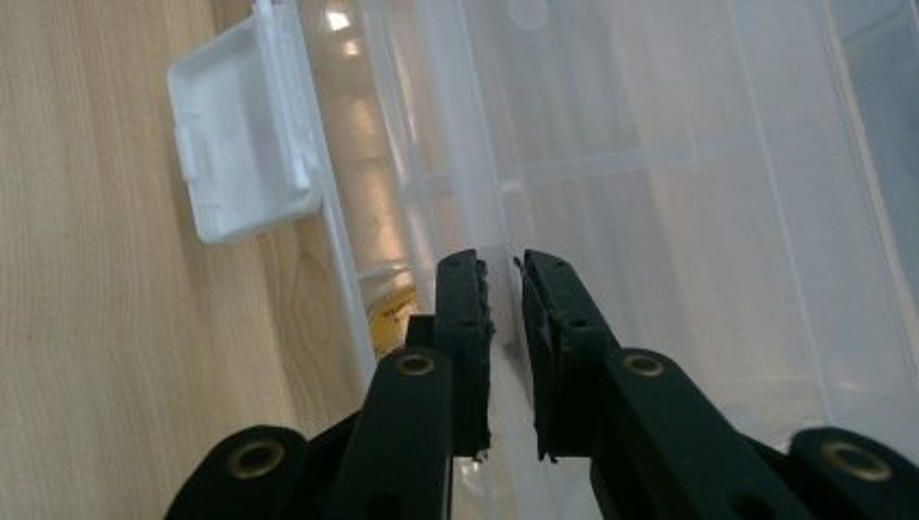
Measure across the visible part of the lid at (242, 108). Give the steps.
True size ~ 6.9 cm
Endpoints: (227, 31), (267, 227)
Size in the image = sqrt((267 - 227)**2 + (227 - 31)**2) = 200 px
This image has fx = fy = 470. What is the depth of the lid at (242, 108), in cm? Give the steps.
Distance = focal length * true size / size in the image = 470 * 6.9 / 200 = 16.2 cm
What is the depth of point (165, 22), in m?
0.224
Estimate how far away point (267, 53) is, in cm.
14.3
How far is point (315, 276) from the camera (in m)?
0.232
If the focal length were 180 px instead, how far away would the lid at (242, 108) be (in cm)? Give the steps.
Distance = focal length * true size / size in the image = 180 * 6.9 / 200 = 6.2 cm
